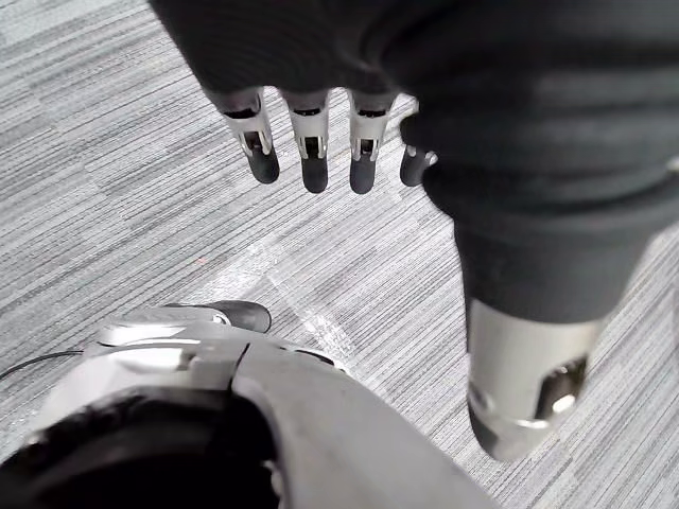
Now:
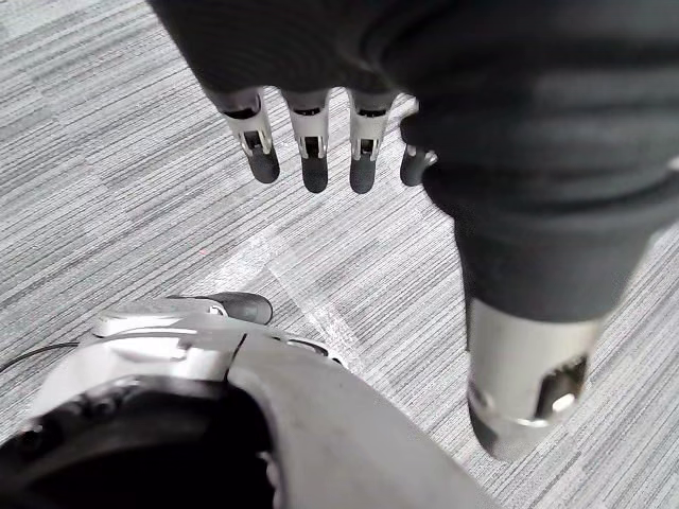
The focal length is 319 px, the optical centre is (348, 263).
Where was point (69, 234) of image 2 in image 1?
[66, 243]
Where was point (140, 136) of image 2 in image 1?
[140, 144]
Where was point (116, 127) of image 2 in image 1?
[115, 135]
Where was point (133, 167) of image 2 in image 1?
[132, 175]
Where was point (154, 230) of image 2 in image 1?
[153, 238]
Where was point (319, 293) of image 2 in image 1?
[318, 301]
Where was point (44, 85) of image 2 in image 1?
[42, 92]
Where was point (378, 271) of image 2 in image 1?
[376, 280]
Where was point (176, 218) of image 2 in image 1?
[175, 227]
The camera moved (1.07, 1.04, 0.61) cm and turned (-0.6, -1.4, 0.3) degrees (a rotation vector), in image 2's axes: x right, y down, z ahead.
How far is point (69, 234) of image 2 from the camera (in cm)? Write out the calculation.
Match in image 1: (66, 243)
Lens distortion: small
With the camera's turn undone = (66, 243) rotated by (0.6, 1.4, -0.3) degrees = (79, 242)
Disparity in x = 79 − 69 = 10 px
Pixels from centre = 79 − 348 = -269 px
Depth = (focal length × move right − pixels from centre × move ahead) / disparity = (319 × 1.07 − (-269) × 0.61) / 10 = (341.33 − (-164.09)) / 10 = 505.42 / 10 = 50.5 cm
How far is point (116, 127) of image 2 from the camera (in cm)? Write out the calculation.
Match in image 1: (115, 135)
Lens distortion: small
With the camera's turn undone = (115, 135) rotated by (0.6, 1.4, -0.3) degrees = (125, 135)
Disparity in x = 125 − 116 = 9 px, too small to triangulate
Depth ≈ 53.3 cm
